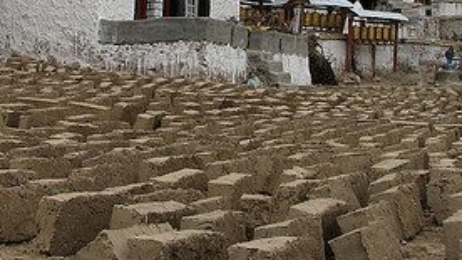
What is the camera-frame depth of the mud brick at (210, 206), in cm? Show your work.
Opposite edges: (189, 207), (229, 201)
True size across the view ≈ 20.9 cm
Size in pixels = √((229 − 189)² + (207 − 201)²) = 40 px
Focal length ≈ 990 px
Distance = focal length × true size / size in pixels = 990 × 20.9 / 40 = 517.3 cm
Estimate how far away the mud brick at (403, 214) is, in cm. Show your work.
Opposite edges: (389, 188), (420, 233)
True size across the view ≈ 31.9 cm
Size in pixels = √((420 − 389)² + (233 − 188)²) = 55 px
Distance = focal length × true size / size in pixels = 990 × 31.9 / 55 = 574.2 cm
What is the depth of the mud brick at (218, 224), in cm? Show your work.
Opposite edges: (179, 228), (246, 225)
True size across the view ≈ 31.6 cm
Size in pixels = √((246 − 179)² + (228 − 225)²) = 67 px
Distance = focal length × true size / size in pixels = 990 × 31.6 / 67 = 466.9 cm
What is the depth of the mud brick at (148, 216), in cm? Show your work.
Opposite edges: (111, 216), (187, 213)
True size across the view ≈ 36.6 cm
Size in pixels = √((187 − 111)² + (216 − 213)²) = 76 px
Distance = focal length × true size / size in pixels = 990 × 36.6 / 76 = 476.8 cm
